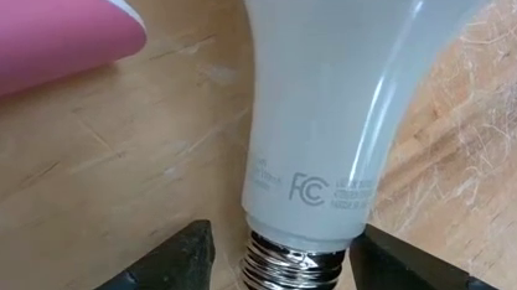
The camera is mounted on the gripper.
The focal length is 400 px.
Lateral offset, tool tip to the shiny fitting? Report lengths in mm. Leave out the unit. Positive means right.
4
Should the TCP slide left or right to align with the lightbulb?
right
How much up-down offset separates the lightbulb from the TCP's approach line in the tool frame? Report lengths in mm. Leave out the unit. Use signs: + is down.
-59
